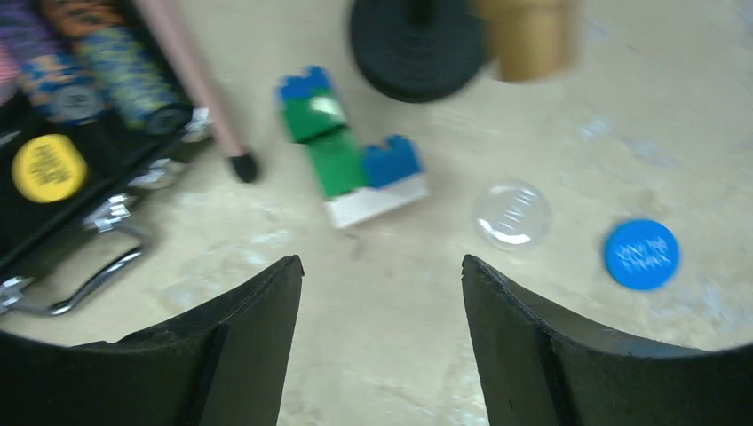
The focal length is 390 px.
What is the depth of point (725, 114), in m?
0.27
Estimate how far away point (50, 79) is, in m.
0.25
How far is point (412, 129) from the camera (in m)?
0.28
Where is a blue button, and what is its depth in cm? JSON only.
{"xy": [641, 255], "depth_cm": 26.6}
